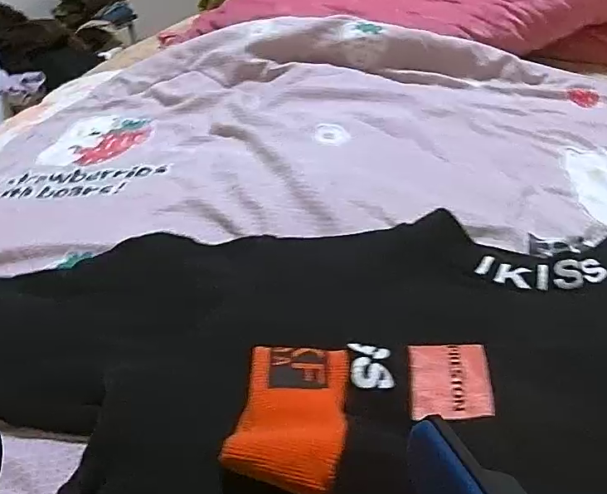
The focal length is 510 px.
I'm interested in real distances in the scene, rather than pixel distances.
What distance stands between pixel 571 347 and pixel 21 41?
1.840m

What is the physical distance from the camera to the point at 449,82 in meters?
0.609

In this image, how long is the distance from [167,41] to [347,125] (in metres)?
0.738

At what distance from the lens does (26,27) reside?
1.507 metres

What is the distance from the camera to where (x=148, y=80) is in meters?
0.673

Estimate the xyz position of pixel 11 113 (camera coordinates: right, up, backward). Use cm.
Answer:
(-96.4, 47.3, -147.4)

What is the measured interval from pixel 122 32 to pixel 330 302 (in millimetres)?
2185

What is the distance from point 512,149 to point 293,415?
0.350 meters

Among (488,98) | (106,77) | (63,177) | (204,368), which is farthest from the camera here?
(106,77)

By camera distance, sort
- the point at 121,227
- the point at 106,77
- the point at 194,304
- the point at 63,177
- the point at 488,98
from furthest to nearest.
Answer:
1. the point at 106,77
2. the point at 488,98
3. the point at 63,177
4. the point at 121,227
5. the point at 194,304

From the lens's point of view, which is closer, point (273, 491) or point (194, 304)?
point (273, 491)

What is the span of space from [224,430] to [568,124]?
483mm

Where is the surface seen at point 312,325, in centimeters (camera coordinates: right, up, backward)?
(0.5, -4.3, -28.1)

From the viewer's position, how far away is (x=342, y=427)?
0.212 meters

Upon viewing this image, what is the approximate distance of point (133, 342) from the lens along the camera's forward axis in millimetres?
273

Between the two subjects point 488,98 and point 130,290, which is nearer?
point 130,290

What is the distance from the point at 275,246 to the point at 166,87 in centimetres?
40.0

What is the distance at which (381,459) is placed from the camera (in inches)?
7.73

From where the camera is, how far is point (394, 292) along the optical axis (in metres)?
0.302

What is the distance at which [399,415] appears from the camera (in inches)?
9.02

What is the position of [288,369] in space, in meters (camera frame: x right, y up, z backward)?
(-0.006, -0.062, -0.254)

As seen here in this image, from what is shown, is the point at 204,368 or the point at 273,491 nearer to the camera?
the point at 273,491

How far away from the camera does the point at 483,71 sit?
2.053ft
